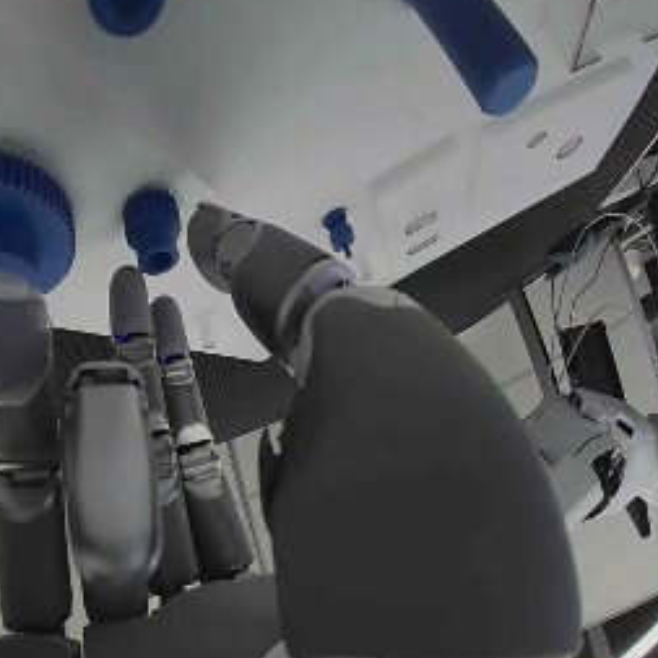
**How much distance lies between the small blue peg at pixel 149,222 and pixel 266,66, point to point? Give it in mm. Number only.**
59

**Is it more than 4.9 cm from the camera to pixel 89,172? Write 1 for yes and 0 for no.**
1

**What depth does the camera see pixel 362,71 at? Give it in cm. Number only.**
11.7

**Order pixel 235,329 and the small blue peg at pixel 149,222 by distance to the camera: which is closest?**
small blue peg at pixel 149,222

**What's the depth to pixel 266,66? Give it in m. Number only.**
0.099

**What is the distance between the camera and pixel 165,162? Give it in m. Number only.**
0.111

